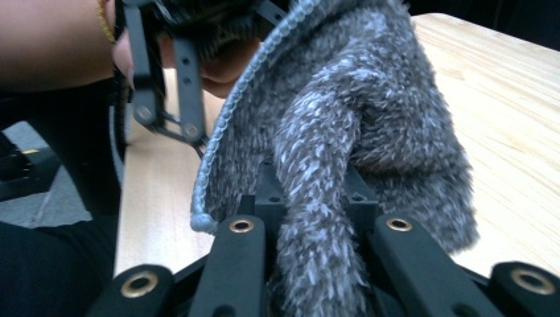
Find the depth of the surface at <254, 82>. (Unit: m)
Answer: roughly 0.092m
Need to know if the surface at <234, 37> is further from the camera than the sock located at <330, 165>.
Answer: yes
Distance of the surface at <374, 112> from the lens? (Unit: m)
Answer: roughly 0.086m
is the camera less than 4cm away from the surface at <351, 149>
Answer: no
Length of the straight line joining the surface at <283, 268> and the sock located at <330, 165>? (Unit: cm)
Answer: roughly 3.0cm
